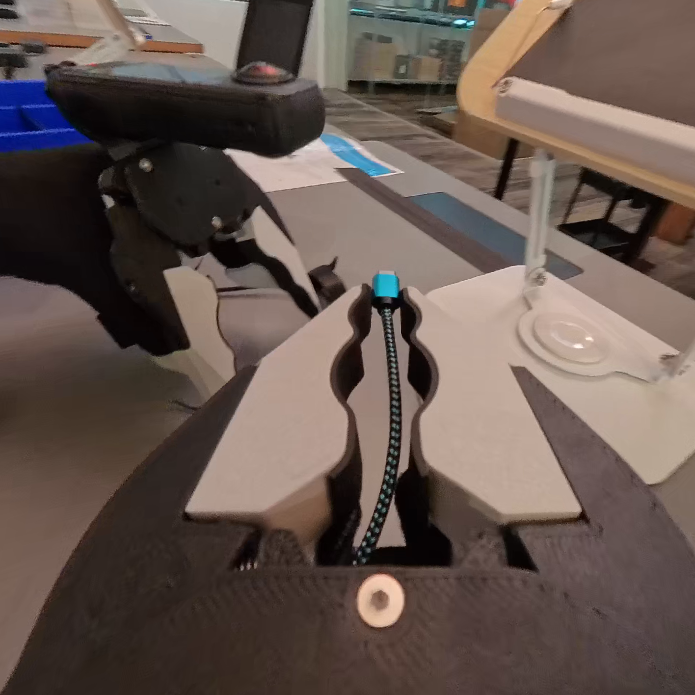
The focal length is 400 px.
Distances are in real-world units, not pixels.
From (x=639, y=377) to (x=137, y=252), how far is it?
1.136 feet

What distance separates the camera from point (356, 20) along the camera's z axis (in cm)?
444.6

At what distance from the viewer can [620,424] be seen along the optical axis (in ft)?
0.85

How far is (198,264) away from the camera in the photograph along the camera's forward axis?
388 millimetres

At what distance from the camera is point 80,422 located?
25.5 centimetres

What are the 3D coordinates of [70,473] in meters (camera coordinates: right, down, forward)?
(-0.145, 0.066, 0.231)

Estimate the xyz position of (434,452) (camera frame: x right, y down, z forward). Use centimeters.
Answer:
(1.7, 1.9, 7.3)

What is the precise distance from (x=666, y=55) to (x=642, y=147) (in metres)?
0.07

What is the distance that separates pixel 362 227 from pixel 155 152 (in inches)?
12.05

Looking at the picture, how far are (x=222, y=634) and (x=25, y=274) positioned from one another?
0.24 meters

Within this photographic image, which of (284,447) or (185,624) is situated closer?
(185,624)

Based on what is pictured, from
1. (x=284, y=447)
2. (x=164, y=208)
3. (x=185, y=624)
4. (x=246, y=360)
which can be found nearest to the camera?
(x=185, y=624)

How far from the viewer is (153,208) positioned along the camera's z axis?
0.19 m

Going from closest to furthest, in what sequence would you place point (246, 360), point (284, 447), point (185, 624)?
1. point (185, 624)
2. point (284, 447)
3. point (246, 360)

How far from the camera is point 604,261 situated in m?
0.44

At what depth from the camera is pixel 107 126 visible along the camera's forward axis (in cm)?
18.3

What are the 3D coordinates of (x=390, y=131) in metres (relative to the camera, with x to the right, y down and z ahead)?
(0.418, -2.014, 3.538)

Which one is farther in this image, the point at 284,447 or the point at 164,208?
the point at 164,208

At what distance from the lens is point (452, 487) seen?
0.07m

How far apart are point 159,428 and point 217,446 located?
198 millimetres

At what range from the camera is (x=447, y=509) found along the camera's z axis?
0.07 m

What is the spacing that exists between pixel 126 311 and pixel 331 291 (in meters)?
0.16
